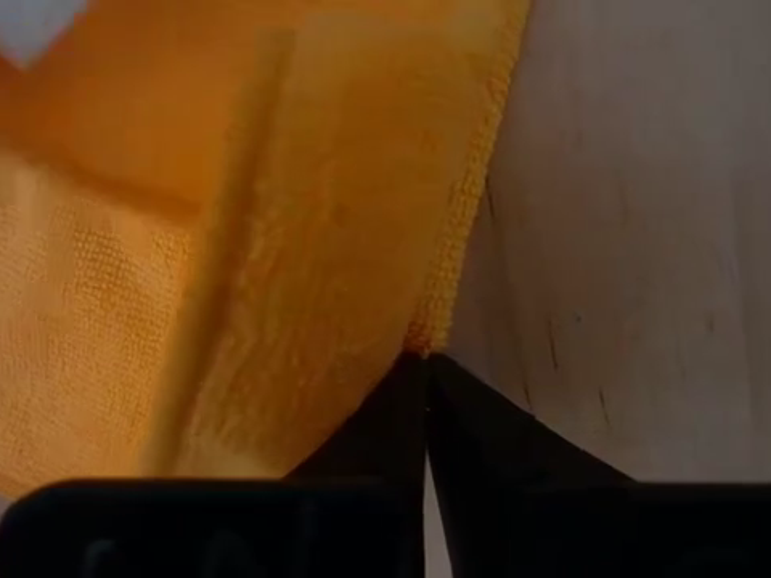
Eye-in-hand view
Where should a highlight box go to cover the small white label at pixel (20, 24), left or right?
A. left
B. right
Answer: A.
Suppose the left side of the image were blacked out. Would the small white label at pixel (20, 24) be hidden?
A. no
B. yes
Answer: B.
